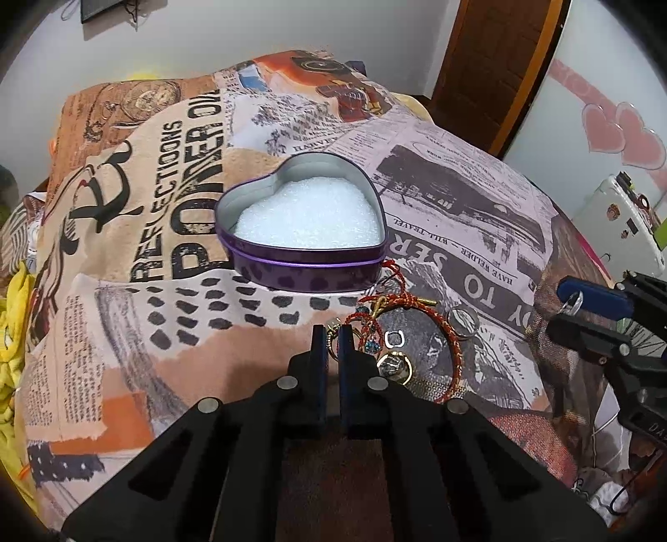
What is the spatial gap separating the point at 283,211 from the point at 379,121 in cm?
22.1

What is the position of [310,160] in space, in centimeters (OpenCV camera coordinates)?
(-1.8, -7.7, 17.2)

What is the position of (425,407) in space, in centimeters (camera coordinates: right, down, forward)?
(2.7, 4.2, 6.6)

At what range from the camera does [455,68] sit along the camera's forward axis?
1330mm

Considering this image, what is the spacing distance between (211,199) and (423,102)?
2284 mm

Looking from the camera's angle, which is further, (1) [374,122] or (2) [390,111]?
(2) [390,111]

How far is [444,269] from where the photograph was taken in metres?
0.15

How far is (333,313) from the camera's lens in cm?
13.5

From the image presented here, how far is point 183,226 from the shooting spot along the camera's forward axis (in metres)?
0.14

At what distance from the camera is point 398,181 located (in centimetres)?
20.5

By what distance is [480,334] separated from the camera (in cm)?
12.9

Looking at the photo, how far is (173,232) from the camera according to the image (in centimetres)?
14.1

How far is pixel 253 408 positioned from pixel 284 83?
22.08 inches

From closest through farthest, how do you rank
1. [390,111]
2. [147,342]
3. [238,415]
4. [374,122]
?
1. [238,415]
2. [147,342]
3. [374,122]
4. [390,111]

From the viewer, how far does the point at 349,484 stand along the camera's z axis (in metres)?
0.07

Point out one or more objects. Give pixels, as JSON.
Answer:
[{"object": "gold ring", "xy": [332, 355]}]

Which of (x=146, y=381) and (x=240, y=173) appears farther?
(x=240, y=173)

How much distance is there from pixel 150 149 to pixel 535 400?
365mm
